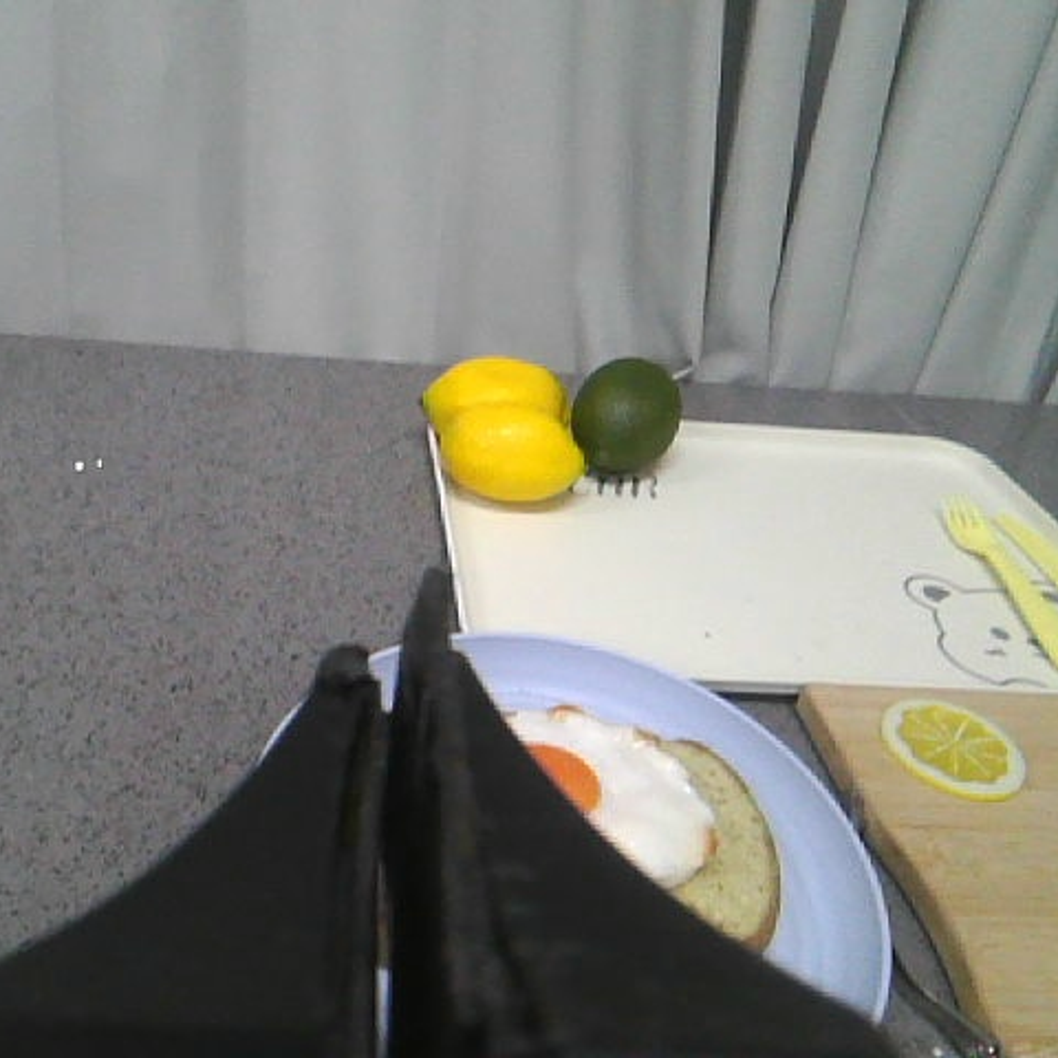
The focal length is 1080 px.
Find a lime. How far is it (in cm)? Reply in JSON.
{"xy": [629, 397], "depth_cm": 65.0}
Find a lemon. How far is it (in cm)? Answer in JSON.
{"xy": [946, 743], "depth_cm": 46.5}
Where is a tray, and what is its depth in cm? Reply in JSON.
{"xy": [785, 560], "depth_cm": 61.2}
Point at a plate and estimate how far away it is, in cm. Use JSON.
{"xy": [834, 926], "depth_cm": 38.0}
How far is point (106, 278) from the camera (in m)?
0.747
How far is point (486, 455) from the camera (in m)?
0.610
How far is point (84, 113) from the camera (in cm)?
68.6
